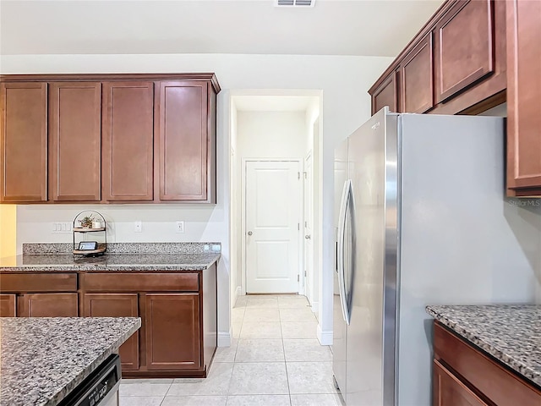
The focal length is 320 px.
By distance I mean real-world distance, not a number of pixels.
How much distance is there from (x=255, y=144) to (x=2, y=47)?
286 centimetres

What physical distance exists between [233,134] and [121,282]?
7.91 ft

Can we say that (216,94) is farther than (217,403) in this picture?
Yes

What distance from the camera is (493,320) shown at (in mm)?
1248

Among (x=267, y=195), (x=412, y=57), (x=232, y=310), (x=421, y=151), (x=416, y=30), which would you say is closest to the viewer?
(x=421, y=151)

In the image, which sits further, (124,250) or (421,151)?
(124,250)

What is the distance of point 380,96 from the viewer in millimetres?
2689

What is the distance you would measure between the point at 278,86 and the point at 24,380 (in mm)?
2798

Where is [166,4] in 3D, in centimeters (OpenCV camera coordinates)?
(-74, -141, 226)

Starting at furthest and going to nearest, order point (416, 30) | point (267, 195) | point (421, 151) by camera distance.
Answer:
1. point (267, 195)
2. point (416, 30)
3. point (421, 151)

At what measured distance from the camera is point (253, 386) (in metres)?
2.35

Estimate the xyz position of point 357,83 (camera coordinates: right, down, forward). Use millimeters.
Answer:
(841, -1149, 3053)

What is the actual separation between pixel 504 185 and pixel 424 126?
45 cm

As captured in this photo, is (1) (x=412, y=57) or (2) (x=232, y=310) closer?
(1) (x=412, y=57)

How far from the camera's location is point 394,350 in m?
1.43

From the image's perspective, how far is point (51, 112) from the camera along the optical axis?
2.66 meters

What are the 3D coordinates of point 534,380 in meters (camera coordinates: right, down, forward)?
(0.72, 0.48, 0.87)

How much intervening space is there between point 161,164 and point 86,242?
0.97 m

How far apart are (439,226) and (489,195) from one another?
27 cm

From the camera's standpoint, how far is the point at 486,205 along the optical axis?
1.43 m

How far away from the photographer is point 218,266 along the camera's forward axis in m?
2.97

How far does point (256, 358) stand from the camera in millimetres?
2758

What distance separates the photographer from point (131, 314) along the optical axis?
236cm
